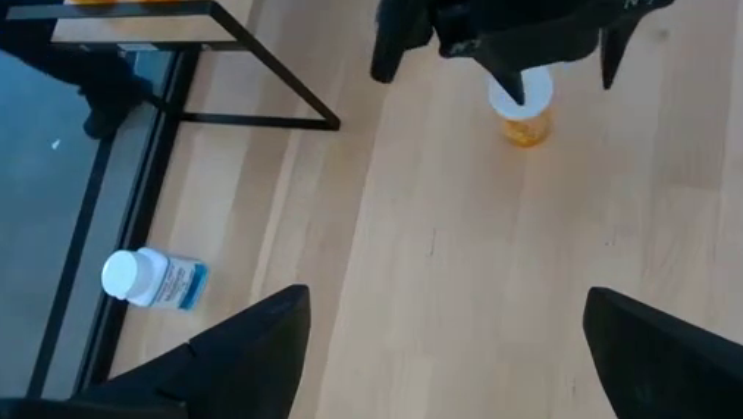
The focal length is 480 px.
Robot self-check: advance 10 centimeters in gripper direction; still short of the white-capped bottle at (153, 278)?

Yes.

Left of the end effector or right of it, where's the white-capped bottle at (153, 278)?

Left.

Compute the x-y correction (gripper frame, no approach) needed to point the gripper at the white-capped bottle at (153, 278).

Left 23.1 centimeters, then down 12.4 centimeters.

